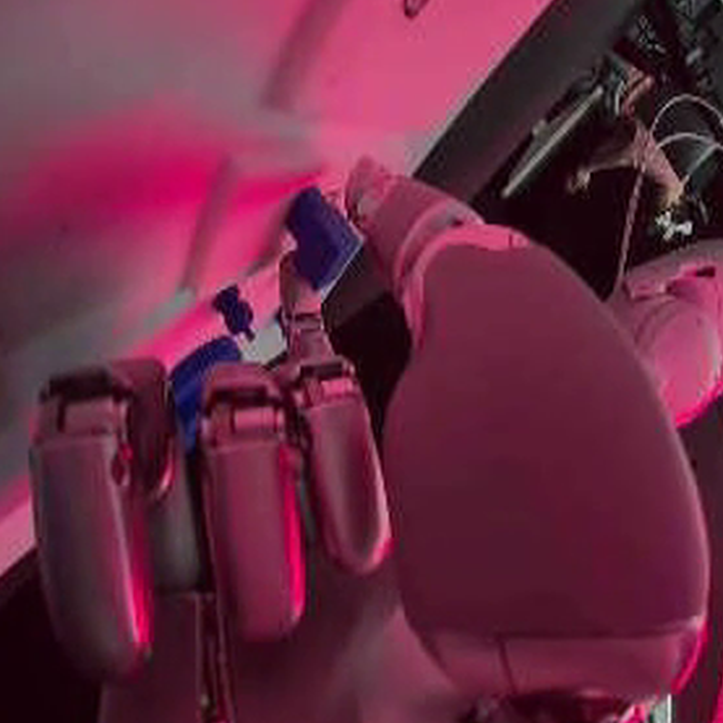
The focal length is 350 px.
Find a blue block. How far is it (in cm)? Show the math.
Pixel: (324, 238)
Opposite edges: (290, 212), (342, 267)
Size in the image = sqrt((342 - 290)^2 + (267 - 212)^2) = 76 px
True size: about 2.7 cm
Distance = focal length * true size / size in the image = 350 * 2.7 / 76 = 12.4 cm
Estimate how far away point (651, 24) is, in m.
0.380
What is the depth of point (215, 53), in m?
0.060
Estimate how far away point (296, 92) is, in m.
0.084
